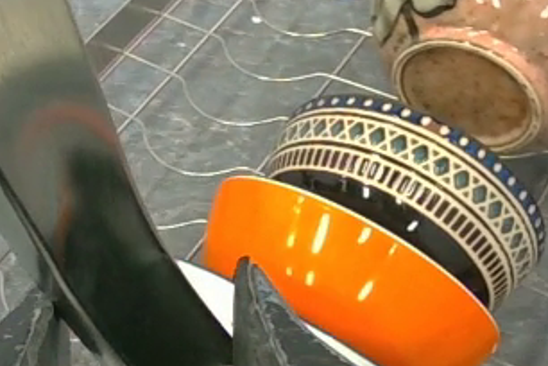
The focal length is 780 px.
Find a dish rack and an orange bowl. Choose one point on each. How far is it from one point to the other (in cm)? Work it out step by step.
Dish rack: pixel (235, 38), depth ≈ 52.6 cm
Orange bowl: pixel (368, 289), depth ≈ 24.5 cm
Gap across the image ≈ 13.8 cm
Depth gap = 52.6 − 24.5 = 28.1 cm
Total distance = √(gap across the image² + depth gap²) = √(13.8² + 28.1²) = 31.3 cm
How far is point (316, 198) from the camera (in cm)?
25.2
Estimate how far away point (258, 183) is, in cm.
26.4
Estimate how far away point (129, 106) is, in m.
0.504
